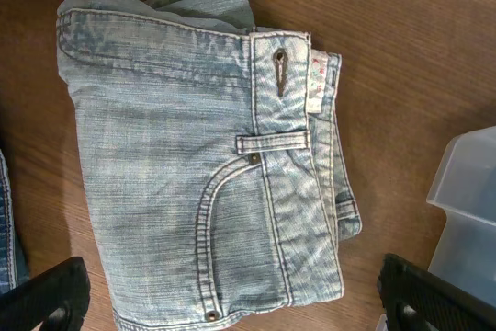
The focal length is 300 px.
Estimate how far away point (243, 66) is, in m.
0.200
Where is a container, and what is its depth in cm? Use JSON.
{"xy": [479, 191], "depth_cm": 20.5}
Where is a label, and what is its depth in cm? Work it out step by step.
Position in the image: (320, 58)
Opposite edges: (313, 112), (319, 52)
Apparent size = √((319 − 313)² + (112 − 52)²) = 60 px
Physical size ≈ 4.5 cm
Depth = focal length × physical size ÷ apparent size = 300 × 4.5 ÷ 60 = 22.5 cm
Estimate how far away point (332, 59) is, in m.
0.221
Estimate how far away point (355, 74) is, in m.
0.251
